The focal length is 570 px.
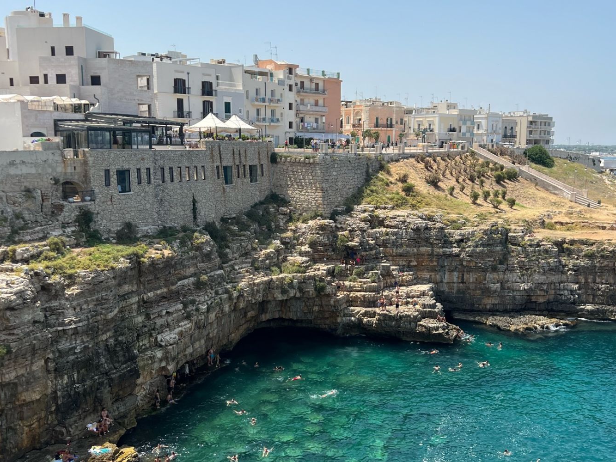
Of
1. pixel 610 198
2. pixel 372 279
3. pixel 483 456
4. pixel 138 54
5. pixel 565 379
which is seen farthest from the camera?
pixel 610 198

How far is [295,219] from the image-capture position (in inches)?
2002

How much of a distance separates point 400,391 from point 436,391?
2346mm

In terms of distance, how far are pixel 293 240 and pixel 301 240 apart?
0.67m

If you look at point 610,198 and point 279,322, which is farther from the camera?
point 610,198

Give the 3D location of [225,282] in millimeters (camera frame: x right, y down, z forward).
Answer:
(-5945, 3690, 40949)

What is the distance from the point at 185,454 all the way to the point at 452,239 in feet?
97.6

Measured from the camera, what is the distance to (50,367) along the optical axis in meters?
28.9

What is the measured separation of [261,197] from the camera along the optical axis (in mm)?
52250

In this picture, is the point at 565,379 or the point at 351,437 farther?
the point at 565,379

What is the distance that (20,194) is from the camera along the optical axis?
33.7 meters

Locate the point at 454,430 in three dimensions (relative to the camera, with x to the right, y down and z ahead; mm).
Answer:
(8676, 11798, 33347)

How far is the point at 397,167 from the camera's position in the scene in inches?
2395

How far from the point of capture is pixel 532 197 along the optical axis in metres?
66.1

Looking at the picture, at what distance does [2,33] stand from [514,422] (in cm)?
5748

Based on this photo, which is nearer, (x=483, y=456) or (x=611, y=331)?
(x=483, y=456)

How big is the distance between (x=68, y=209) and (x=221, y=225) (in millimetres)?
13772

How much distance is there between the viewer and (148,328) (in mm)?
34444

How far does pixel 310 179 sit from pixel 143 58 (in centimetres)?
2434

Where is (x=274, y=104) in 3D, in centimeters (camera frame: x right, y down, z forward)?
(-392, -1471, 6590)

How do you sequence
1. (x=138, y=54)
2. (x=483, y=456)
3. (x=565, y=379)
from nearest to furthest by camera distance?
(x=483, y=456) < (x=565, y=379) < (x=138, y=54)

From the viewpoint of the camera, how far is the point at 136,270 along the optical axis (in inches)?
1371

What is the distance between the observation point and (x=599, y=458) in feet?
102
